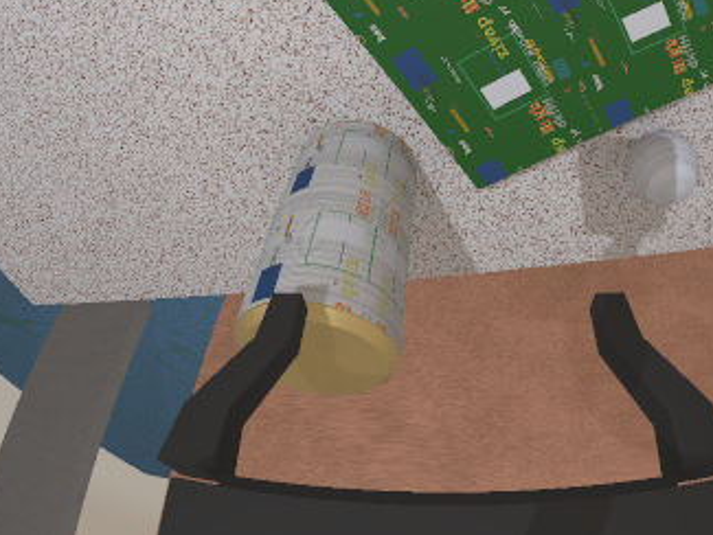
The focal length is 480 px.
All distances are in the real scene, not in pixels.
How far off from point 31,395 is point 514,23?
2.398 m

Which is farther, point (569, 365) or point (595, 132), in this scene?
point (569, 365)

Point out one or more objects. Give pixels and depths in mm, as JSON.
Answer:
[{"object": "ball", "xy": [663, 167], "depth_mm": 186}, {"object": "can", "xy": [341, 257], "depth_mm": 174}, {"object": "book", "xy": [571, 1], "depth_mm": 154}]

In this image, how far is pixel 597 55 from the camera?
0.169m

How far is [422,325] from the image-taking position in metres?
0.702

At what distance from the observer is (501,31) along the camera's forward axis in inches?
6.75

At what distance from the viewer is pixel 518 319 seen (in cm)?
65.5

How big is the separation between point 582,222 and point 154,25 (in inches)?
10.53

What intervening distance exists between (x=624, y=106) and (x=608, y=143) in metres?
0.038

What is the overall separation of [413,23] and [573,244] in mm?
178

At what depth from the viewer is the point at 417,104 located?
205 millimetres

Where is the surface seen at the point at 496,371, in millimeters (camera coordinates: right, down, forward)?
(186, 143, 613)

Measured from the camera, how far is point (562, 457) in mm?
505

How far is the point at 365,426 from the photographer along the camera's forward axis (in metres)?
0.621

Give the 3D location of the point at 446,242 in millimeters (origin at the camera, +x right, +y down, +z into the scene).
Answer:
(56, -16, 295)

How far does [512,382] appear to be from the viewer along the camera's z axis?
59.5 cm
